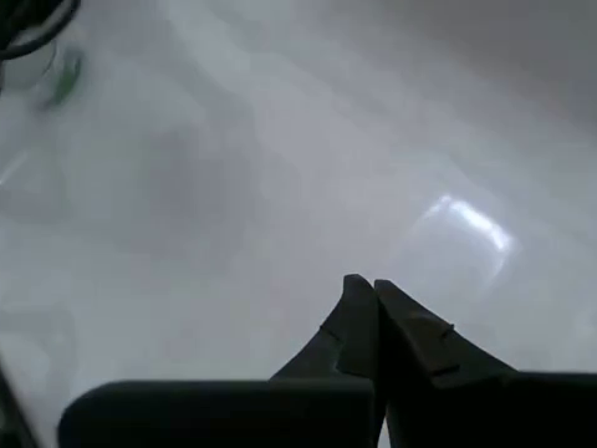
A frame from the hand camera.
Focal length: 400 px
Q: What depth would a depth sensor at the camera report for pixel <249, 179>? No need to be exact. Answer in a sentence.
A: It's 15 inches away.
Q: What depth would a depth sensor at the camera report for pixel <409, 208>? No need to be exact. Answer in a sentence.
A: It's 12 inches away.
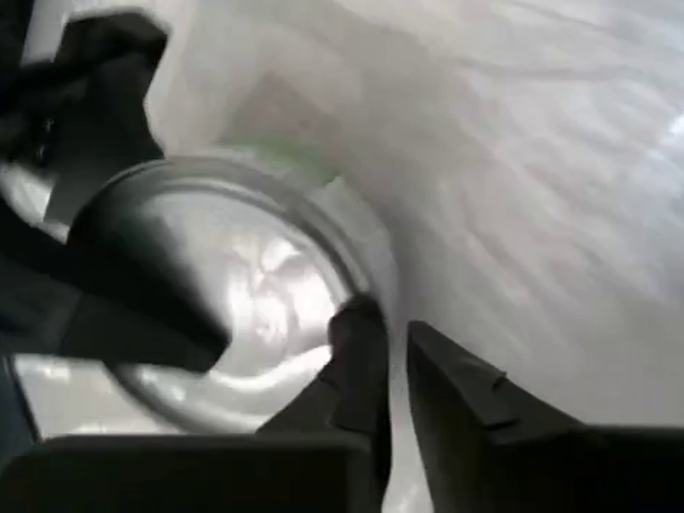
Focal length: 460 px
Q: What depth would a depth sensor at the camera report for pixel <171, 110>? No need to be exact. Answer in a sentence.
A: It's 9 inches away.
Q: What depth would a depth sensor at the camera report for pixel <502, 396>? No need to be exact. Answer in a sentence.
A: It's 3 inches away.
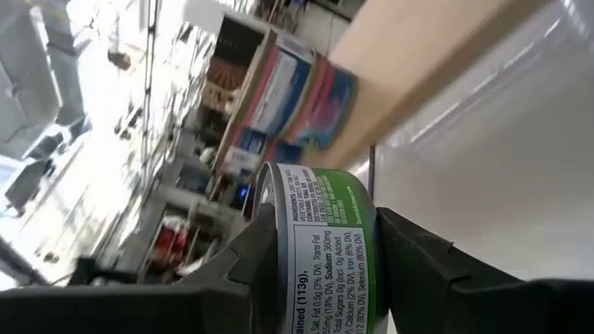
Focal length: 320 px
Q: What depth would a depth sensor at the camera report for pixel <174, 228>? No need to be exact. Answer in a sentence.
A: It's 195 inches away.
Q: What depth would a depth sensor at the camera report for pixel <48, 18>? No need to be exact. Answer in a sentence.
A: It's 127 inches away.
